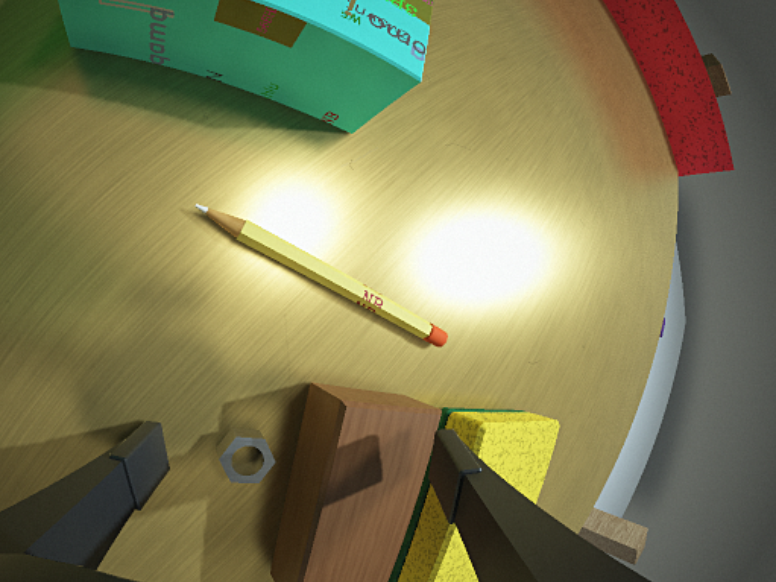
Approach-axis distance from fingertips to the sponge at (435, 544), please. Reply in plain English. Approximately 1.7 cm.
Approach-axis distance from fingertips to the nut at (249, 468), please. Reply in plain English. Approximately 0.9 cm.
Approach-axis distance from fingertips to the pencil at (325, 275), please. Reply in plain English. Approximately 2.4 cm.
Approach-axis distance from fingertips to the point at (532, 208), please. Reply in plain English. Approximately 8.9 cm.
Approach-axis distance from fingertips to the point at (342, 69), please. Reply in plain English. Approximately 0.6 cm.
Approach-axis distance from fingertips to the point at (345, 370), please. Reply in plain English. Approximately 3.1 cm.
